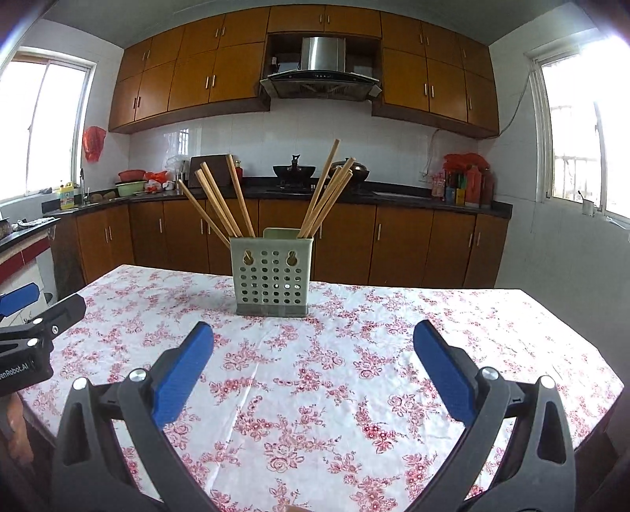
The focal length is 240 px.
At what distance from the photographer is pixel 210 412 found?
8.21 inches

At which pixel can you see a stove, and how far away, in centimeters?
(293, 190), 157.1 centimeters

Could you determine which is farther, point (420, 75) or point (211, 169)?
point (211, 169)

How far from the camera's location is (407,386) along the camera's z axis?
26.3 cm

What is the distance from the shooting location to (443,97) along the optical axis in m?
1.402

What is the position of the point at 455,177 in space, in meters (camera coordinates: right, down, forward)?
(1.268, -0.709, 1.817)

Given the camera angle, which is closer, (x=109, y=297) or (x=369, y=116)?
(x=109, y=297)

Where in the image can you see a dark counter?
(414, 195)

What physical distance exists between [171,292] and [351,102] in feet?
6.726

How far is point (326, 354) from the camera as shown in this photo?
328 millimetres

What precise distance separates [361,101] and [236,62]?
43.72 inches

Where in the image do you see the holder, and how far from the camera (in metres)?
(272,272), 0.387 metres

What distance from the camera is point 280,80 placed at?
1.369 metres

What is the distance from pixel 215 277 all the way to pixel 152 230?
1.472m

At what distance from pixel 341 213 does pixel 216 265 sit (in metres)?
0.948

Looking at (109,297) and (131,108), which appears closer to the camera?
(109,297)

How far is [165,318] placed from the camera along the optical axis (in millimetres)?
366

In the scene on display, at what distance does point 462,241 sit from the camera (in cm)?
154.3

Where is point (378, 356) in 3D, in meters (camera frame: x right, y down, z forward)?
(0.095, 0.145, 0.325)

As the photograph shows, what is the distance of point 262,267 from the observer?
383 millimetres
